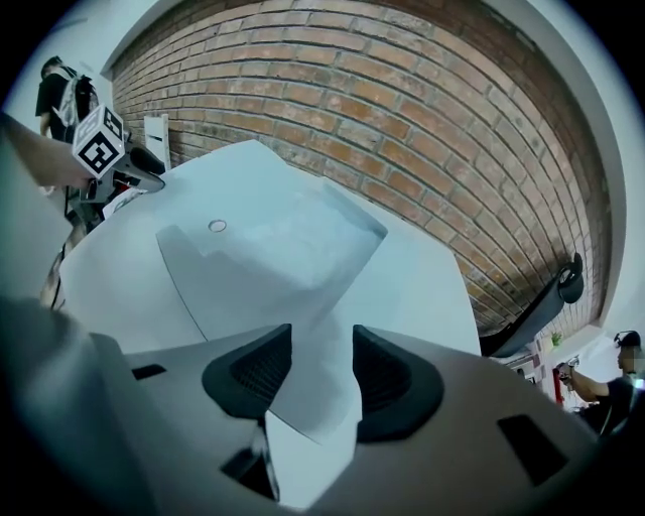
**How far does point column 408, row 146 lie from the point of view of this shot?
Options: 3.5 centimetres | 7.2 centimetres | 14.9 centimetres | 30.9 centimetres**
30.9 centimetres

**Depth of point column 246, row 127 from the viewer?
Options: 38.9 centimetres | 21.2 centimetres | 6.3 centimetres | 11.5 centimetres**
38.9 centimetres

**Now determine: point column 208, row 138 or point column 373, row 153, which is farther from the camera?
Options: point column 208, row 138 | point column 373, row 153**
point column 208, row 138

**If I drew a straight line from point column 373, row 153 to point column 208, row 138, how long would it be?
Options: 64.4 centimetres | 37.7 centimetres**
64.4 centimetres

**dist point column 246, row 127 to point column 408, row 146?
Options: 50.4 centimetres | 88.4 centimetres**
50.4 centimetres

